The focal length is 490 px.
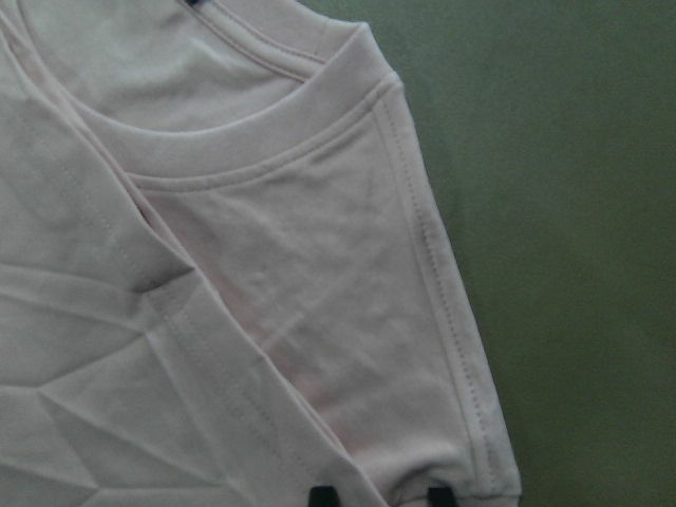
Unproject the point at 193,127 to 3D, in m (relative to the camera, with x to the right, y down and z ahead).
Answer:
(-0.050, -0.043, 0.168)

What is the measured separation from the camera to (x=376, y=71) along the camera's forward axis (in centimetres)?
15.9

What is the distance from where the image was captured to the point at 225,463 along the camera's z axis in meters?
0.16

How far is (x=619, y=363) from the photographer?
5.78 inches

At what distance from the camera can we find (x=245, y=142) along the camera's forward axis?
16.4cm

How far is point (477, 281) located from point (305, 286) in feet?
0.18

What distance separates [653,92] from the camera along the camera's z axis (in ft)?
0.49

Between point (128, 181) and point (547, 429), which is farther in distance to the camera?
point (128, 181)

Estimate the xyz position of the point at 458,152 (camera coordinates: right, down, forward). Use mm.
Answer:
(38, -32, 157)

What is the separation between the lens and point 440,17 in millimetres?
160

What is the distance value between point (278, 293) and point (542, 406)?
89 millimetres

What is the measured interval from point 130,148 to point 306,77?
66 mm

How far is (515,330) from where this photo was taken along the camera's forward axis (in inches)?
5.94

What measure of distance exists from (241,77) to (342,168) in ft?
0.16

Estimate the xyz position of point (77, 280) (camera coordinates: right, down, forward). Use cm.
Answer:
(-9.0, 1.0, 16.8)

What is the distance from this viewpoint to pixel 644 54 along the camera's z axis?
0.15 meters

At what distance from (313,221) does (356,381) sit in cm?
5.4

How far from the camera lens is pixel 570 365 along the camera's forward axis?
148 mm

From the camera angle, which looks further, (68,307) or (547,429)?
(68,307)

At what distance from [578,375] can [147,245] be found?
0.14 meters
